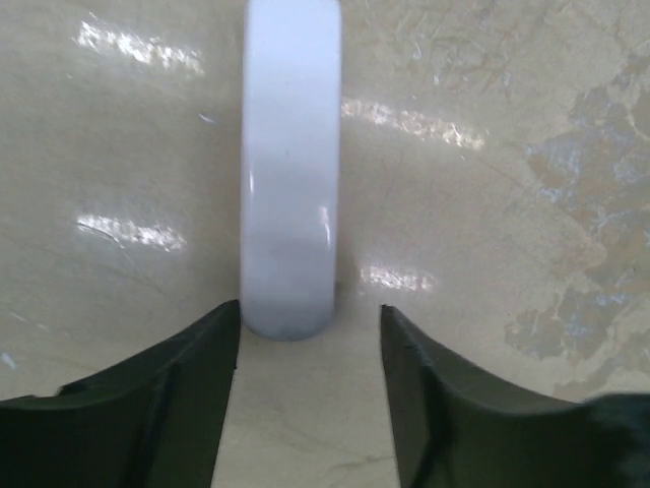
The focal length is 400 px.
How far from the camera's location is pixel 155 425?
0.244 ft

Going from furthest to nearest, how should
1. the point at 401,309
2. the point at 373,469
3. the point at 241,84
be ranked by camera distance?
the point at 373,469 > the point at 401,309 > the point at 241,84

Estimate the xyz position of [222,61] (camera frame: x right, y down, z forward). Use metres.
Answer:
(-0.039, -0.066, 0.140)

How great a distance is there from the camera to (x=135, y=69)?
0.447 ft

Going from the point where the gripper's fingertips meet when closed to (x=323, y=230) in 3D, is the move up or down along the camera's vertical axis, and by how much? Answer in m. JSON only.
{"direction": "up", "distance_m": 0.030}

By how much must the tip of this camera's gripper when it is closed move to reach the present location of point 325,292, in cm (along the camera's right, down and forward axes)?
(0.6, -0.9, -1.5)

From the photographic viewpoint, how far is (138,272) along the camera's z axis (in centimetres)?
15.5

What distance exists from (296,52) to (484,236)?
112mm

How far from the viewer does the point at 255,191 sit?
0.122m

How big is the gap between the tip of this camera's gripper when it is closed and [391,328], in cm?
3.7

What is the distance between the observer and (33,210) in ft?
0.467

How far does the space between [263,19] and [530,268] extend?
154 mm

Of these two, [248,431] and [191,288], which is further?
[248,431]

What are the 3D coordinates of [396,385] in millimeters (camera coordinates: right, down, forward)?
(19, 40, 114)

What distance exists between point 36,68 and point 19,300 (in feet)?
0.278

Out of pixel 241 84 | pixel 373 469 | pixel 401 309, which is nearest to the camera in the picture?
pixel 241 84

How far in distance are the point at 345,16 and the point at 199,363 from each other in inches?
5.02

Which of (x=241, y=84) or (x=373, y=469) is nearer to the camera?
(x=241, y=84)

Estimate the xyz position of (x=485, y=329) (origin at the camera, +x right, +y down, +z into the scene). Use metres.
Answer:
(0.075, 0.040, 0.191)

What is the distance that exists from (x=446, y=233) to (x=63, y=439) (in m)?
0.153

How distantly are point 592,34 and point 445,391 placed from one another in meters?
0.168

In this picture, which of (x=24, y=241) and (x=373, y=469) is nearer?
(x=24, y=241)

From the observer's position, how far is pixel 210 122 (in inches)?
5.71

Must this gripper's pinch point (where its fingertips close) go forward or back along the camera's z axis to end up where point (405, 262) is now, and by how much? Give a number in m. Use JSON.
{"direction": "forward", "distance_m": 0.025}

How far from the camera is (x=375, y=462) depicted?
200 mm

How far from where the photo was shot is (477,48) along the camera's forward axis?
6.08 inches

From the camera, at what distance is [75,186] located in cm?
14.3
